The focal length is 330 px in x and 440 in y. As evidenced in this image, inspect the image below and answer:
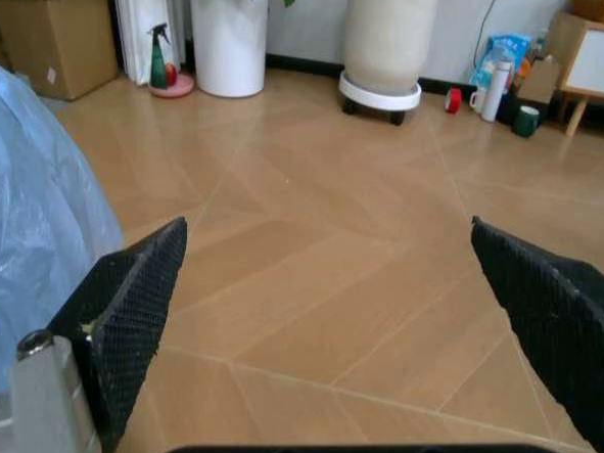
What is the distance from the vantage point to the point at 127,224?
2.943 ft

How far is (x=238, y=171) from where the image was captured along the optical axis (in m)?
1.153

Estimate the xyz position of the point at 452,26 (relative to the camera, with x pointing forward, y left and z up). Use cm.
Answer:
(184.4, -83.4, 83.5)

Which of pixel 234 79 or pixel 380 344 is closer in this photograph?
pixel 380 344

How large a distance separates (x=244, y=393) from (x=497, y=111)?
5.647 ft

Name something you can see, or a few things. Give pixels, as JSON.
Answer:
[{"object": "bin", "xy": [20, 211]}]

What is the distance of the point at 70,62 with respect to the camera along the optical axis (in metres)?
1.388

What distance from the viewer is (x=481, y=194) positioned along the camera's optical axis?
120.6 centimetres

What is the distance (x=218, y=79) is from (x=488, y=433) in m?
1.484

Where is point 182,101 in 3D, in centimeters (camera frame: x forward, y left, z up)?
(154.1, 56.3, 44.1)

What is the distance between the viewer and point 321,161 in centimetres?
127.1

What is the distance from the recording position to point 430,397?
655 mm

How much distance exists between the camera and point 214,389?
615 millimetres

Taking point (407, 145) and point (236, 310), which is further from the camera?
point (407, 145)

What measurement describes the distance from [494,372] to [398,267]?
0.285m

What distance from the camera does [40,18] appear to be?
49.95 inches

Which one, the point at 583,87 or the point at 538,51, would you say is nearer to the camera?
the point at 583,87

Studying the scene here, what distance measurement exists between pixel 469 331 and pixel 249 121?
3.509ft
